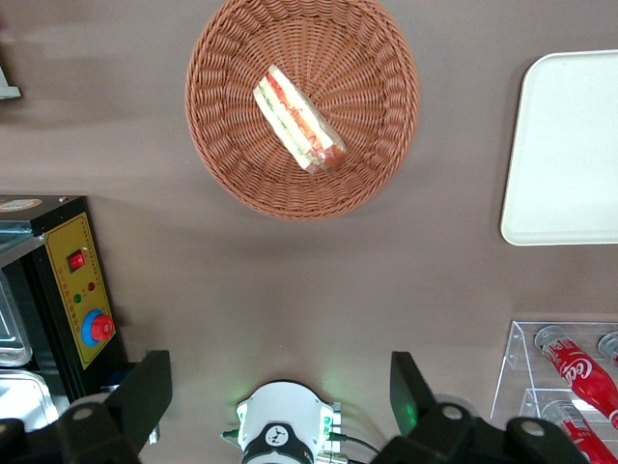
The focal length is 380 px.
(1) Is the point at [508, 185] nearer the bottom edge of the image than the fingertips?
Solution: no
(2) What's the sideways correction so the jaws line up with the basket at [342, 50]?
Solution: right by 5.3 cm
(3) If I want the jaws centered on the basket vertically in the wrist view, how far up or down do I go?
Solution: up by 23.4 cm
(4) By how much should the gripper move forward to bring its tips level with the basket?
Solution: approx. 35.5 cm
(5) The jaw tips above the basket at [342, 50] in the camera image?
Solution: no
